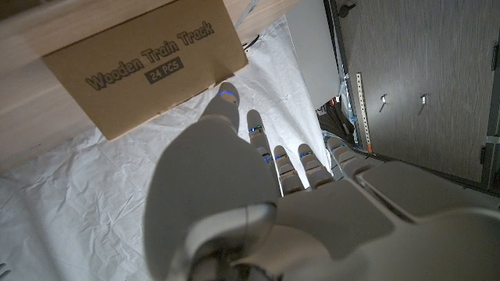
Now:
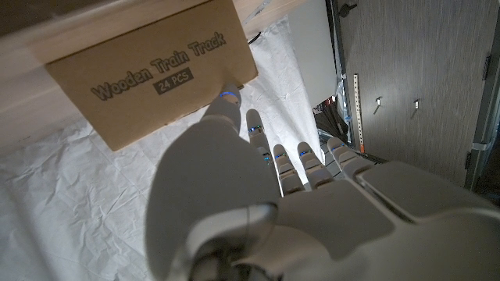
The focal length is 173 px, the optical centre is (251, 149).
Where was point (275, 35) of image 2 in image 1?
[274, 38]
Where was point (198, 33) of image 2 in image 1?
[186, 23]
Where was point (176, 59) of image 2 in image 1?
[166, 49]
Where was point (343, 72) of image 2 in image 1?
[345, 72]
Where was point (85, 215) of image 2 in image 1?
[94, 221]
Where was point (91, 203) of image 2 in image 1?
[100, 210]
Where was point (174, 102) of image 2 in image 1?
[166, 91]
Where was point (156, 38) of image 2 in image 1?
[146, 29]
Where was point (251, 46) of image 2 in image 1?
[250, 48]
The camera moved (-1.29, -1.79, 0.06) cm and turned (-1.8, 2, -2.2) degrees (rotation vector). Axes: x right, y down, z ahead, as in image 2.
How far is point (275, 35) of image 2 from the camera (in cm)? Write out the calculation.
Same point in image 1: (274, 38)
Lens distortion: small, but non-square pixels can throw off triangulation
Depth by eye ≈ 79.7 cm
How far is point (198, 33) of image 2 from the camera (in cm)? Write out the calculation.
Same point in image 1: (186, 23)
Lens distortion: small, but non-square pixels can throw off triangulation
Depth by eye ≈ 14.1 cm
